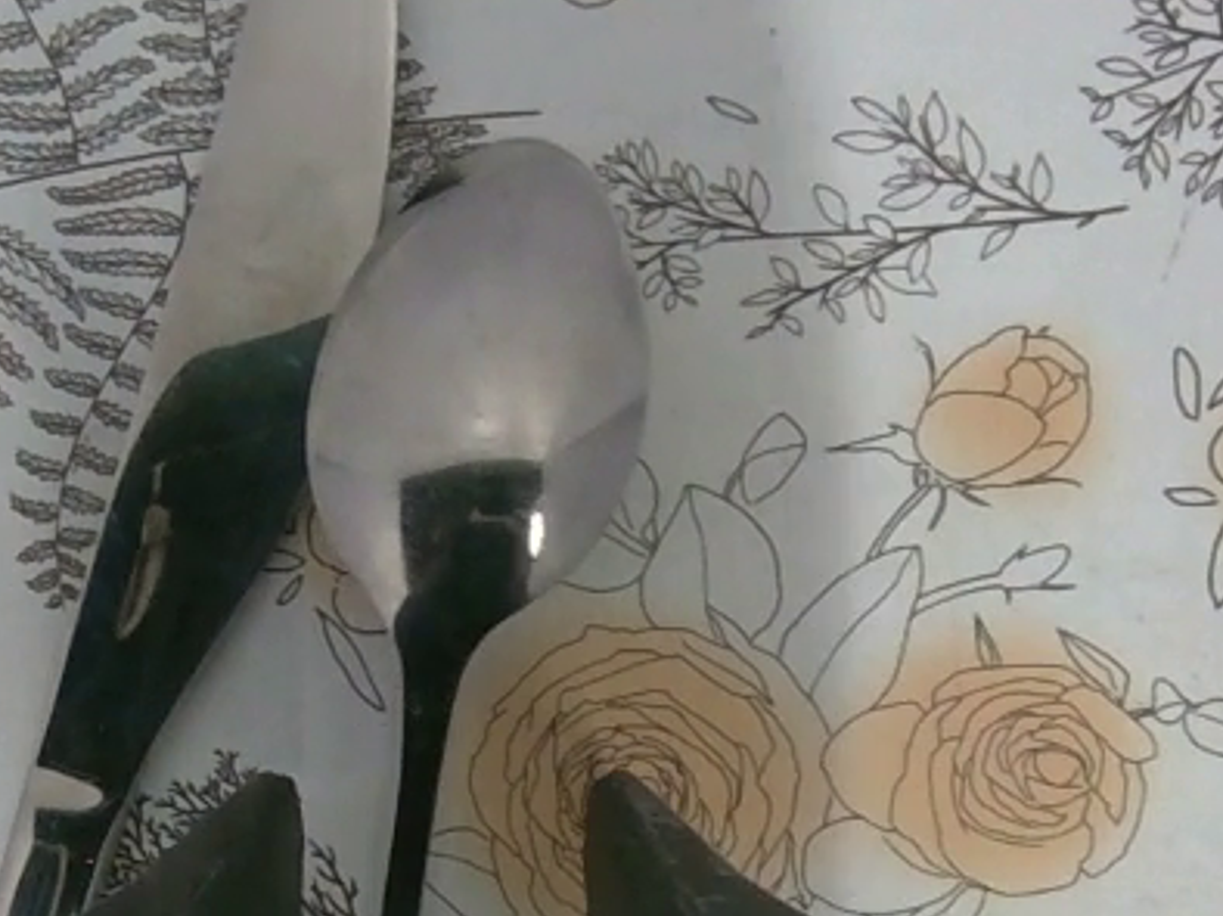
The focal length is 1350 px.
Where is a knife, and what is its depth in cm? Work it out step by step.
Location: (293, 175)
Opposite edges: (144, 408), (302, 452)
Size in the image = sqrt((302 - 144)**2 + (452 - 408)**2) = 164 px
True size ~ 1.9 cm
Distance = focal length * true size / size in the image = 1350 * 1.9 / 164 = 15.6 cm
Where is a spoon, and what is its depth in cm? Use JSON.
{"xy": [476, 408], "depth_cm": 14.5}
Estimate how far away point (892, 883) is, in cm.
14.9
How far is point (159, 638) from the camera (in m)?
0.155
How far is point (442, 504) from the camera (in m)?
0.145
